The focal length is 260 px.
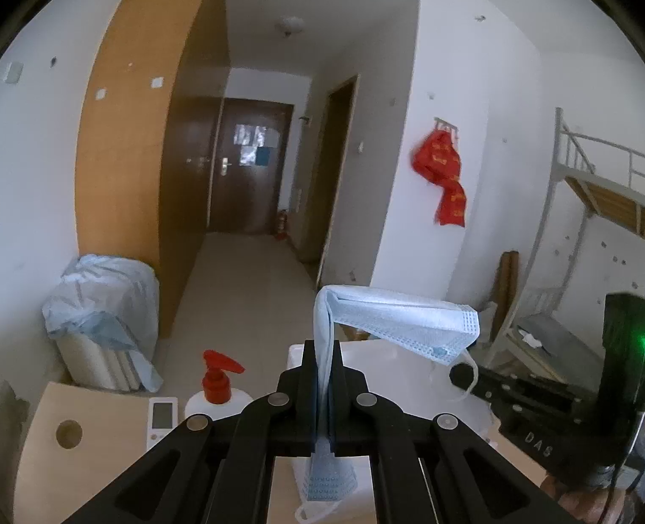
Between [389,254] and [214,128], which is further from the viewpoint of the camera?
[214,128]

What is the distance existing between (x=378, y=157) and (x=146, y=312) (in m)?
1.643

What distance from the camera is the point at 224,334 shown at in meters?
1.632

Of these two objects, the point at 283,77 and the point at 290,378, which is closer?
the point at 290,378

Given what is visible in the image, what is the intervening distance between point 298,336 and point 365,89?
195.5cm

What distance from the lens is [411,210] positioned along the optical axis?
1498 mm

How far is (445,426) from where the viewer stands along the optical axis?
6.0 centimetres

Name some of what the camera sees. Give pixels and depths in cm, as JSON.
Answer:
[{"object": "white remote", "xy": [162, 418], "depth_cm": 27.5}, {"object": "blue face mask", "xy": [397, 322], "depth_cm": 11.6}, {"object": "dark door", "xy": [249, 172], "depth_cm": 352.1}, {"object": "pump bottle", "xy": [217, 392], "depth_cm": 20.3}]

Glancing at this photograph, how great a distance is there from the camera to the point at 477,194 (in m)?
1.619

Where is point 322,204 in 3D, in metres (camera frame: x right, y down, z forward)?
(0.001, -0.619, 2.788)

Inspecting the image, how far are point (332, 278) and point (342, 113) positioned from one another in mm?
1693

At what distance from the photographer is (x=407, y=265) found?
5.391 feet

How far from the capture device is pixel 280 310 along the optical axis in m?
2.048

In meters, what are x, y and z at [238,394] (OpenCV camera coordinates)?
(-0.085, 0.132, 0.227)

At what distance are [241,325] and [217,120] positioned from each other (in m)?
2.881

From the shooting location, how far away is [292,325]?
189.3 cm

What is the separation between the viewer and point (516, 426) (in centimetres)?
9.2

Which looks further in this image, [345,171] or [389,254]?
[345,171]
